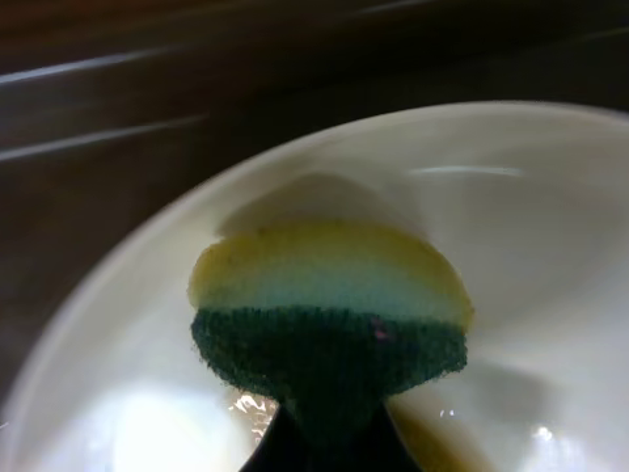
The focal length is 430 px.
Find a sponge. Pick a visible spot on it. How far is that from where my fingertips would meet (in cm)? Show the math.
Where the fingertips would meet: at (332, 387), depth ≈ 9.5 cm
Sponge: at (330, 302), depth ≈ 8.0 cm
Forward = object depth − fingertip depth = 8.0 − 9.5 = -1.5 cm
Right of the fingertips ≈ 0.0 cm
Down from the fingertips ≈ -2.1 cm
Total distance = √(forward² + right² + down²) = √((-1.5)² + 0.0² + (-2.1)²) = 2.6 cm
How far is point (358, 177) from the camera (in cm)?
8.7
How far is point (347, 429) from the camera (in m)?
0.065
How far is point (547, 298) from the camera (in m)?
0.096
